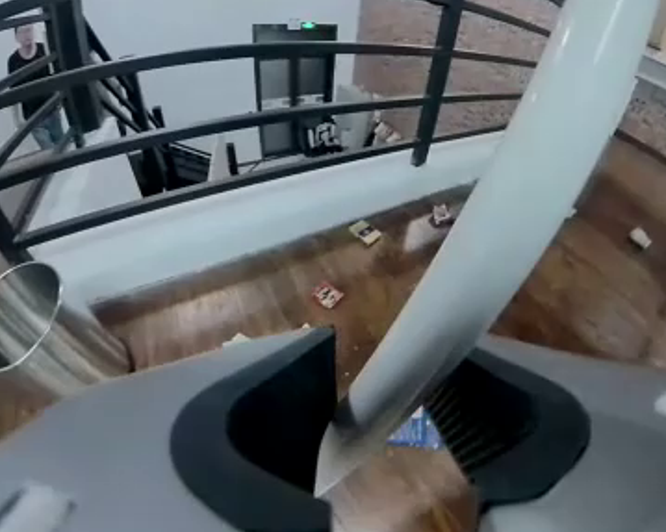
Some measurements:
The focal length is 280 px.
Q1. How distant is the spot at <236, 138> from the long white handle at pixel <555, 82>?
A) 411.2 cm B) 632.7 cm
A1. B

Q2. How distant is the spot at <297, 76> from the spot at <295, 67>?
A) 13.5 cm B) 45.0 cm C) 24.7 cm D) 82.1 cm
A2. C

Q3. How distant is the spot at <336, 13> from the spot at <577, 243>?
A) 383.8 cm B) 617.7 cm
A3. B

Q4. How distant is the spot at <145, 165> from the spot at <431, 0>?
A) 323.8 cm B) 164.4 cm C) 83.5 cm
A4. A

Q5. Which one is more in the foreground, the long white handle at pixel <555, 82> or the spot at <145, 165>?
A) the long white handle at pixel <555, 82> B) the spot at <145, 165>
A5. A

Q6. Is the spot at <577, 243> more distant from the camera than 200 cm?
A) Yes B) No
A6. B

